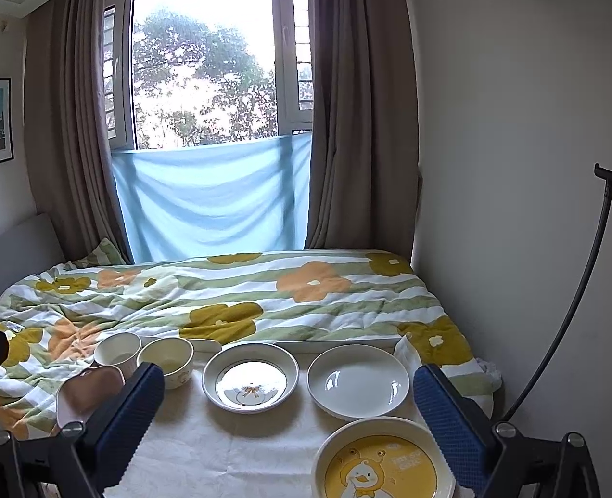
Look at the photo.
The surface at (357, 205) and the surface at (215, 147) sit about 0.81 m from each other.
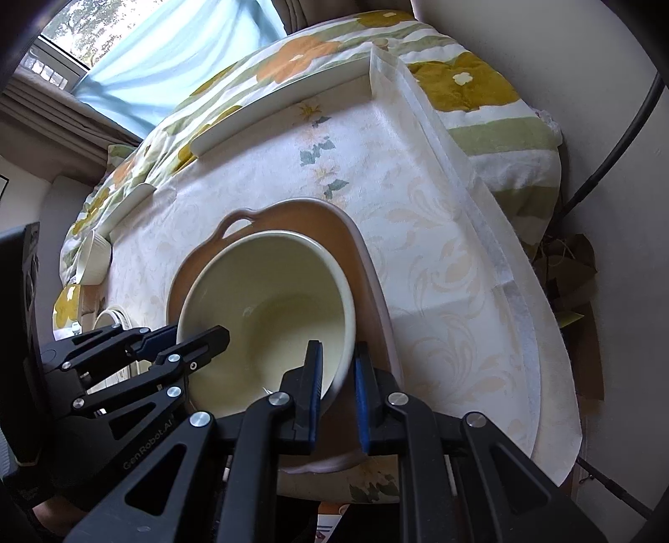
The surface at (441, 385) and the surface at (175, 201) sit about 0.36 m from each other.
